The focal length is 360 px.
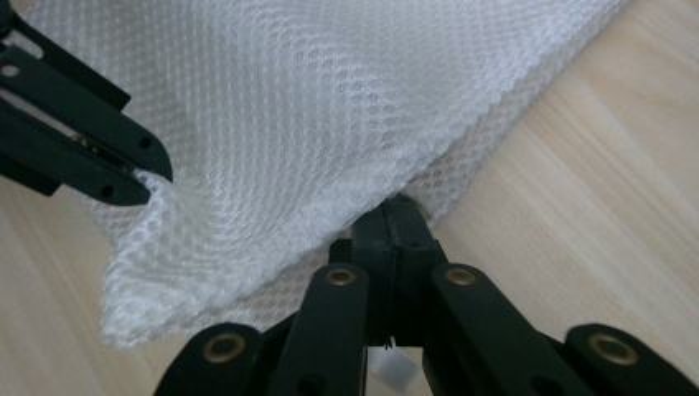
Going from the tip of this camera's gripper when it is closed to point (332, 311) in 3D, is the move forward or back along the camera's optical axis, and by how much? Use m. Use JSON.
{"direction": "back", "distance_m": 0.057}

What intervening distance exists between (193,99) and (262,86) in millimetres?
25

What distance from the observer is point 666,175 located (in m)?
0.123

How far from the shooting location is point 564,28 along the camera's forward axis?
0.356 ft

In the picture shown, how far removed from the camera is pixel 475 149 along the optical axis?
0.351ft

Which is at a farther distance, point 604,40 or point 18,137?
point 604,40

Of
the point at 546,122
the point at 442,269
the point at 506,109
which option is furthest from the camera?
the point at 546,122

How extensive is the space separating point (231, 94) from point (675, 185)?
0.497 feet

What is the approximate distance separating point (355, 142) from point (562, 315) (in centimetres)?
8.7

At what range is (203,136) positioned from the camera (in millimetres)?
112

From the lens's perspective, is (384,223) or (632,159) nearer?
(384,223)

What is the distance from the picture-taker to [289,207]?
4.01 inches

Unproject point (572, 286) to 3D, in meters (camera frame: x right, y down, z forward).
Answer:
(0.074, 0.029, 0.117)

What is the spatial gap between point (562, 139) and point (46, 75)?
0.497ft

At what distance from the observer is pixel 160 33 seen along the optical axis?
0.124m

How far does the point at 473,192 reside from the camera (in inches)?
4.92

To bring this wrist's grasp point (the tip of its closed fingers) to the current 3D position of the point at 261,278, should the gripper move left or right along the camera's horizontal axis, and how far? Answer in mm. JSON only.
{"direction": "left", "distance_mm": 28}

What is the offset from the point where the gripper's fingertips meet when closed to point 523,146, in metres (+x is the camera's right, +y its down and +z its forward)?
(0.054, -0.025, 0.015)

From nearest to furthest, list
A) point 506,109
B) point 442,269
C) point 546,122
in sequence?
point 442,269 < point 506,109 < point 546,122

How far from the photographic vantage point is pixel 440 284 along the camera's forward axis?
0.062 meters

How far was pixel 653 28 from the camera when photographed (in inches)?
5.30

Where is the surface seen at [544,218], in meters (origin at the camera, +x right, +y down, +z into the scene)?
(0.067, 0.007, 0.122)

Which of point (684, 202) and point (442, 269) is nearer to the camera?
point (442, 269)

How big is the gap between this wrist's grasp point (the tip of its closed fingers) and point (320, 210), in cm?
3.4

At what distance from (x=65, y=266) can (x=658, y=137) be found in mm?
216

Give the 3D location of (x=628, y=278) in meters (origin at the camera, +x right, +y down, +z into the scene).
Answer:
(0.092, 0.026, 0.116)

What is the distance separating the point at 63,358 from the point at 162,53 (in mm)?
110
